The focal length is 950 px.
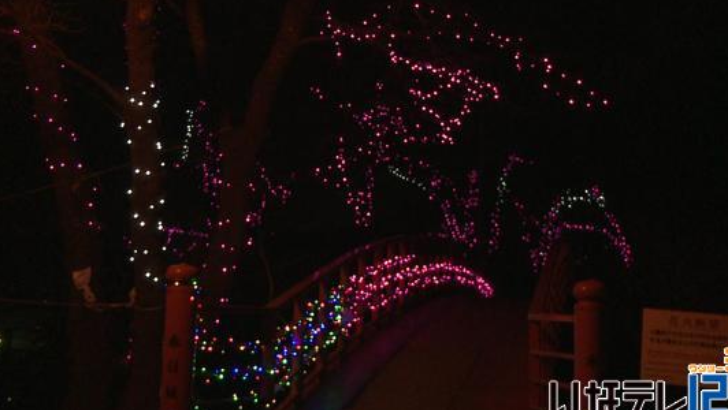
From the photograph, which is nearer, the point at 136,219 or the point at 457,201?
the point at 136,219

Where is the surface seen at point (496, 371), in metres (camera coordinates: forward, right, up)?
(9.65, 1.33, -1.68)

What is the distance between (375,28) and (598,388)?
572 cm

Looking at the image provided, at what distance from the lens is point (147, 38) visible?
8576 millimetres

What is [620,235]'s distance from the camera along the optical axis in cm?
1612

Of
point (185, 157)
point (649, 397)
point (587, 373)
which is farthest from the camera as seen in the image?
point (185, 157)

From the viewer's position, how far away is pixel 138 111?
27.9ft

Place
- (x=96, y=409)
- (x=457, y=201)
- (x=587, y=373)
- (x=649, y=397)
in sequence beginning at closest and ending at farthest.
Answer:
1. (x=587, y=373)
2. (x=649, y=397)
3. (x=96, y=409)
4. (x=457, y=201)

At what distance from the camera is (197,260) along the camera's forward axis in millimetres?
13108

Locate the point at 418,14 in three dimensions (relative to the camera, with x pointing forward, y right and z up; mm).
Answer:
(9683, 549, 1939)

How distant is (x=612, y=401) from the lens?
673cm

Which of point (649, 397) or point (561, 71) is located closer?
point (649, 397)

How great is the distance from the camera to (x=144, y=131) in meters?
8.60

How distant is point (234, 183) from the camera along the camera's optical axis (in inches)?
369

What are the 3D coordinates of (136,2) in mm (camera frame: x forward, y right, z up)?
(8450, -2023, 1804)

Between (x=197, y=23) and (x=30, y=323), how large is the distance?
4.91 m

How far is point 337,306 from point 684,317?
15.1 feet

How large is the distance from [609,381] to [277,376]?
3562 mm

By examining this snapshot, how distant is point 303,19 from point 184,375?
14.7ft

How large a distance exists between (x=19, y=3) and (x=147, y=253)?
257cm

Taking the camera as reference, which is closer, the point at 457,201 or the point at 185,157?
the point at 185,157

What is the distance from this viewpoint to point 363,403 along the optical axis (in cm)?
897

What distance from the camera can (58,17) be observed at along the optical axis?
32.3ft
